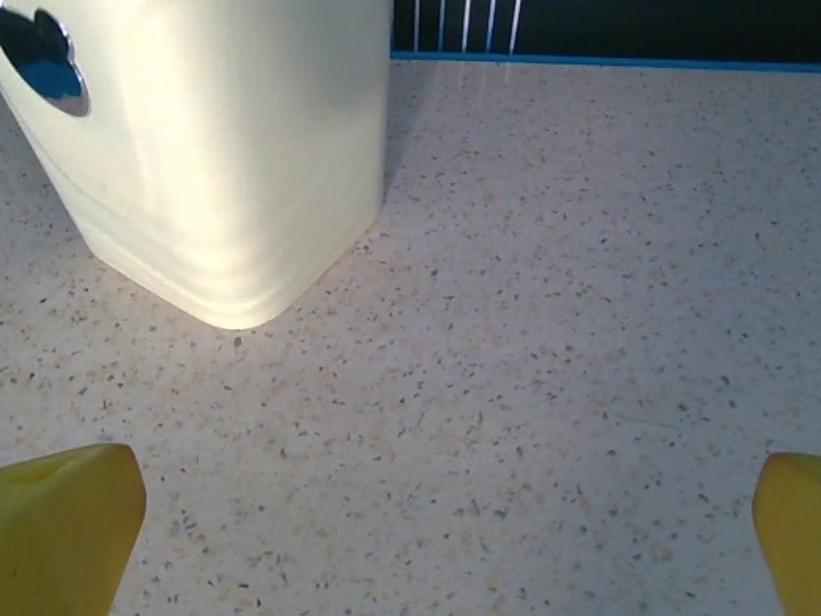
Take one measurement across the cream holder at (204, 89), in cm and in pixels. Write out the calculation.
Real size ≈ 14.4 cm
Edges: (8, 105), (386, 105)
Apparent size = 386 - 8 = 378 px
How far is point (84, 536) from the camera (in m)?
0.080
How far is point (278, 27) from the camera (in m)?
0.189
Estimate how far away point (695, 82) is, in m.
0.440
